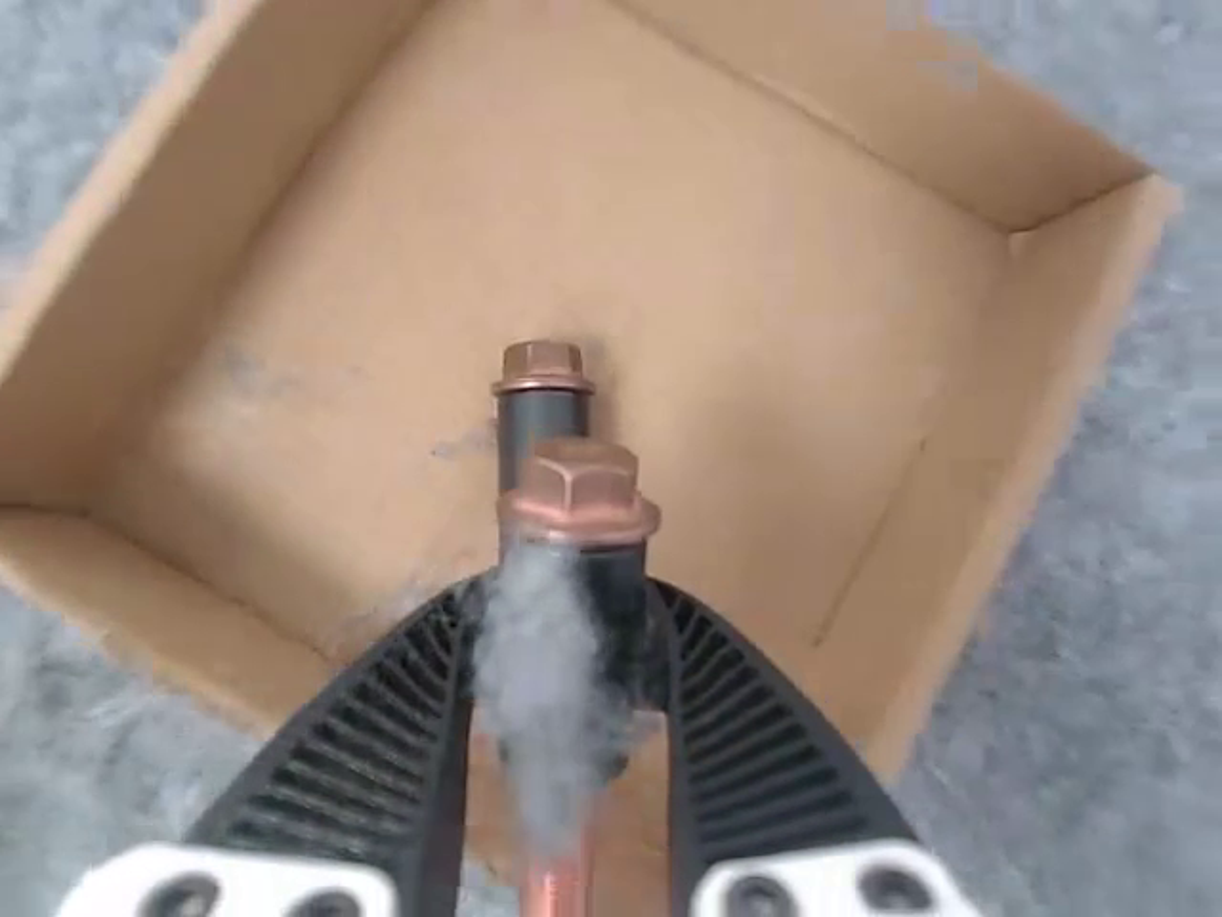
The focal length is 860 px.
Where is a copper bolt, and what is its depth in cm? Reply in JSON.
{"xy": [531, 363], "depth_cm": 18.1}
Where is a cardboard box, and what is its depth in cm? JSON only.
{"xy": [837, 262], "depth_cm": 20.8}
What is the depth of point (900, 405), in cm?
20.5
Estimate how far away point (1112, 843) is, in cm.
19.5
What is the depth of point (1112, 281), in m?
0.17
